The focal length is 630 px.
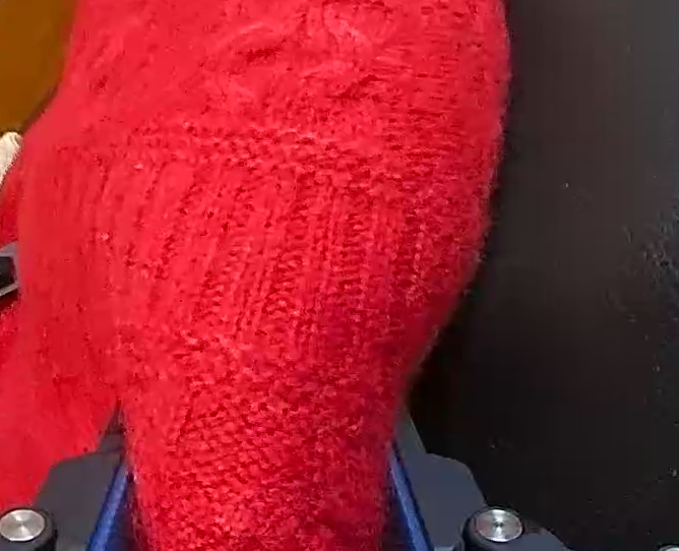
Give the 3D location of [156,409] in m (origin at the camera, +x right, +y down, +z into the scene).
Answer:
(-0.029, 0.022, 0.097)

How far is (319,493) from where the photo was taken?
94mm

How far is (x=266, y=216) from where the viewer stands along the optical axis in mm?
104

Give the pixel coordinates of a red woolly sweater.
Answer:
[262,178]

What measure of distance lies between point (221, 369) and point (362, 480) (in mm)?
30

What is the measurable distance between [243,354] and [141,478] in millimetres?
27

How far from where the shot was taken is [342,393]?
99 millimetres

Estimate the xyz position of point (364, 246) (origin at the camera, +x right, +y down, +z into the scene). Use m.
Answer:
(0.004, -0.005, 0.106)

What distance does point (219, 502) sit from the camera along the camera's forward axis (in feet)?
0.29

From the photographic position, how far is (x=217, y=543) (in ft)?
0.29

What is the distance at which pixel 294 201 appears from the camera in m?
0.10

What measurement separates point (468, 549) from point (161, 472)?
4.8 cm

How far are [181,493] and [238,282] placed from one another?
0.115ft

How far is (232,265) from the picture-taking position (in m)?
0.10

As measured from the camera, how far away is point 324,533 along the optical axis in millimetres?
94
